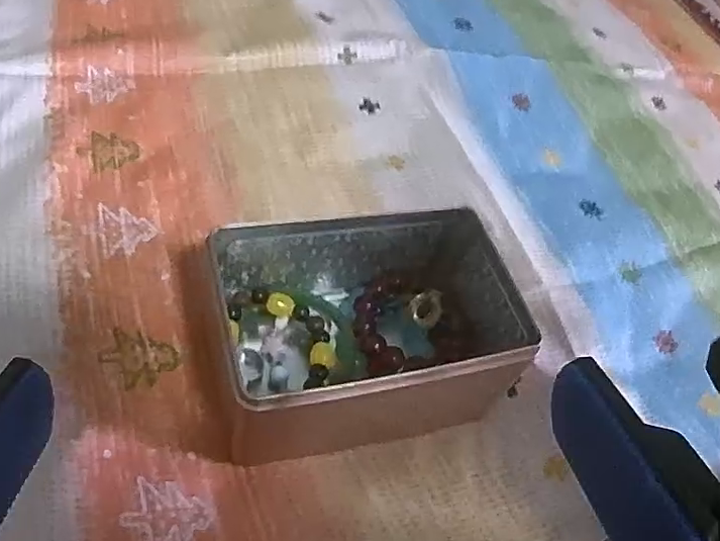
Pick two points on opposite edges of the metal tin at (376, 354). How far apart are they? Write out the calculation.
Real span ≈ 11.0 cm
Endpoints: (354, 217), (391, 439)
Span in pixels = sqrt((391 - 354)^2 + (439 - 217)^2) = 225 px
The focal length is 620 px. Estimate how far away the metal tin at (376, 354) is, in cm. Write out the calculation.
Distance from the camera = focal length * real span / span in pixels = 620 * 11.0 / 225 = 30.3 cm
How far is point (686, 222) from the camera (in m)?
0.444
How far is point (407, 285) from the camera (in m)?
0.345
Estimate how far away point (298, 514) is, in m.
0.253
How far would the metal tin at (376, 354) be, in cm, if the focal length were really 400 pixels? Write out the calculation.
Distance from the camera = focal length * real span / span in pixels = 400 * 11.0 / 225 = 19.6 cm
